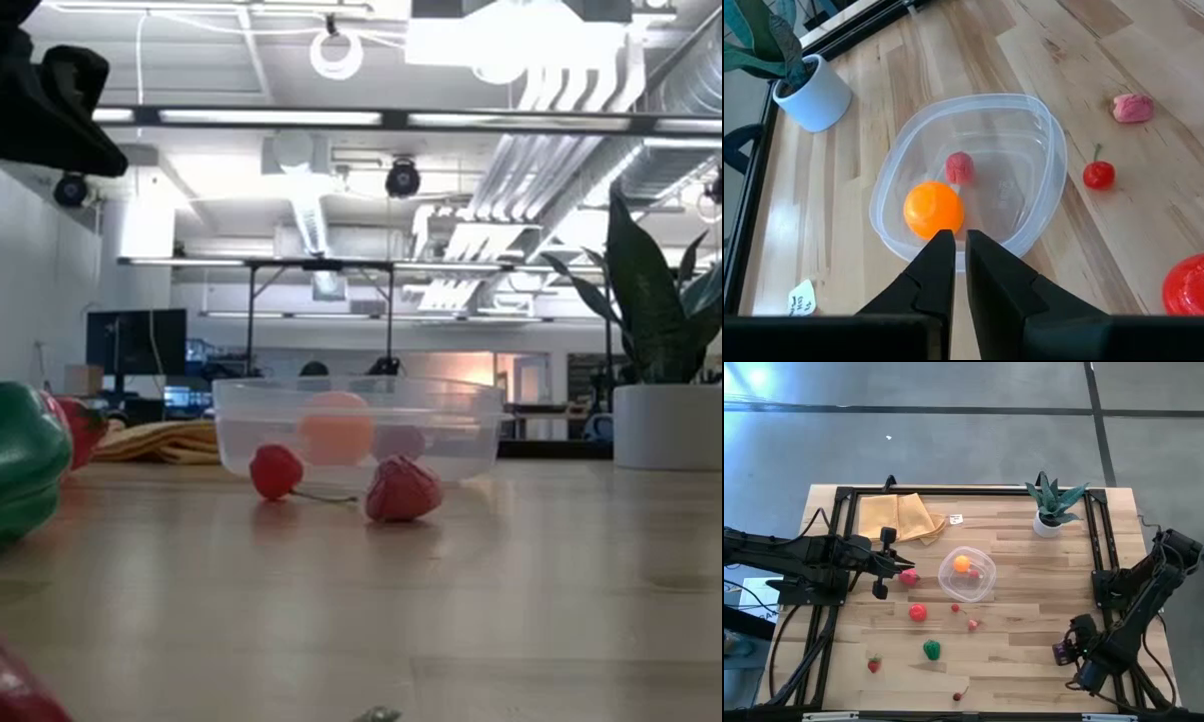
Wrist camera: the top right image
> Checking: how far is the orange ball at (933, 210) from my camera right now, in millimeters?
The orange ball at (933, 210) sits about 293 millimeters away.
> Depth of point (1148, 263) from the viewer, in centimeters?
Roughly 24.5 centimeters.
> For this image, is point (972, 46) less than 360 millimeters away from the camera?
no
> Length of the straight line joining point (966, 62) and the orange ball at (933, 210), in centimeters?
About 24.6 centimeters apart.
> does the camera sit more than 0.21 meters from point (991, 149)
yes
